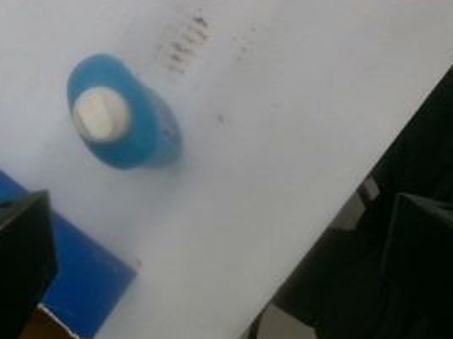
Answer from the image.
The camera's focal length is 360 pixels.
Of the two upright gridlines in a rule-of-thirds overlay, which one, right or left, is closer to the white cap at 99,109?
left
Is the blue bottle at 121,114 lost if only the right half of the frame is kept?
yes
